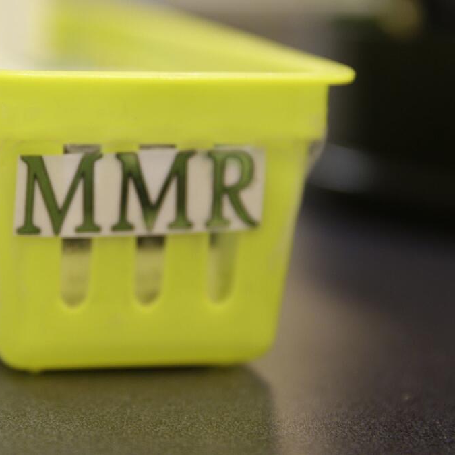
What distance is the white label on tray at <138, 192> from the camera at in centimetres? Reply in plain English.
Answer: About 27.6 cm.
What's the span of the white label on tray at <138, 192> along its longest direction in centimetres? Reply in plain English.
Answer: Maybe 4.6 cm.
